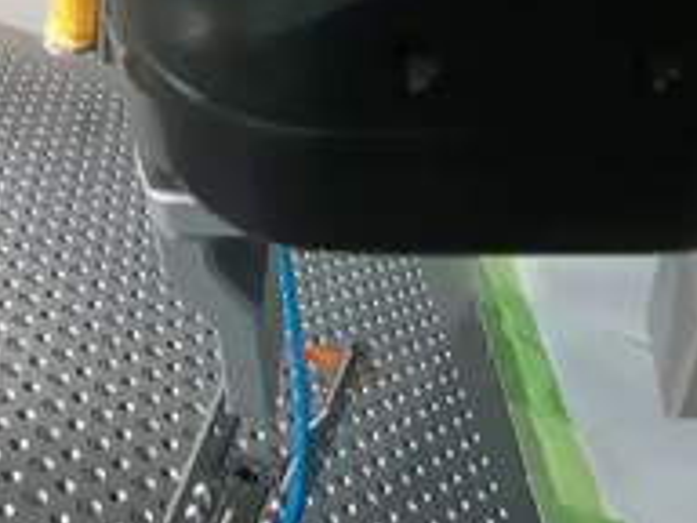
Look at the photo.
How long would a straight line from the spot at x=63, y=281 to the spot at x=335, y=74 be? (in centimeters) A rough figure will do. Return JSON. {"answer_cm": 50}
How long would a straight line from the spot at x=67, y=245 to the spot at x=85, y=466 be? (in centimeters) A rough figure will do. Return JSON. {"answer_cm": 18}
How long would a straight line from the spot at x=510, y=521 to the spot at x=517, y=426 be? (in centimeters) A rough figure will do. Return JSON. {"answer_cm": 9}
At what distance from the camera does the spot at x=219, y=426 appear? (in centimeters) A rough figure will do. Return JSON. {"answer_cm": 26}
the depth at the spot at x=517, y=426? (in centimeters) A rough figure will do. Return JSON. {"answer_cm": 59}
